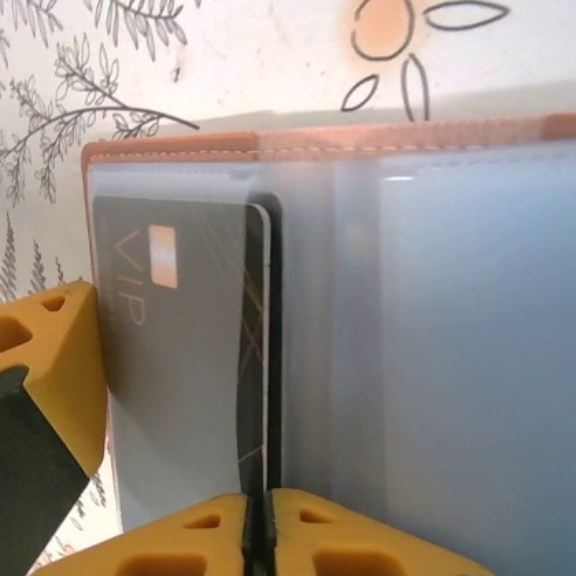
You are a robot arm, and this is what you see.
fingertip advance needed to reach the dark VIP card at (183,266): 0.024m
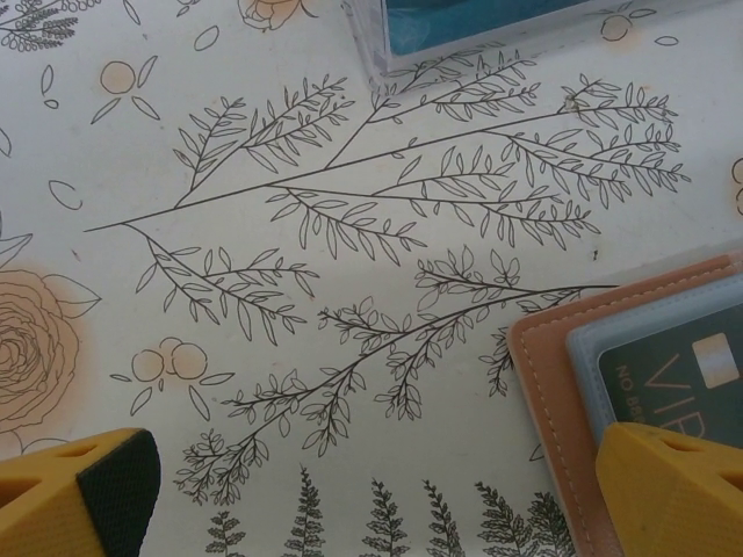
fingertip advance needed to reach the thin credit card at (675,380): 0.015m
